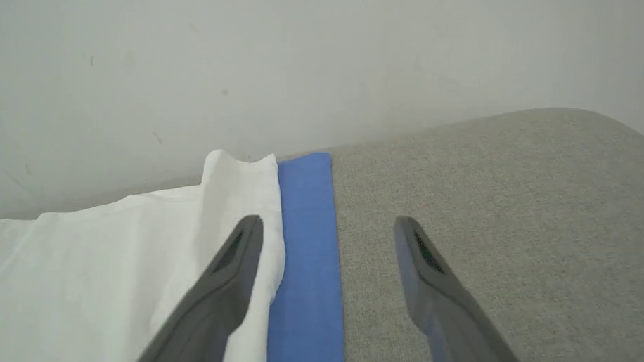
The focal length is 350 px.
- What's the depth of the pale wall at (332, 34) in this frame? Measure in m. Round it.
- 0.45m
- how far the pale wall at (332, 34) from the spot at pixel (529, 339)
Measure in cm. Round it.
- 40cm
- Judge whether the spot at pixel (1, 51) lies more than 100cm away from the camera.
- No
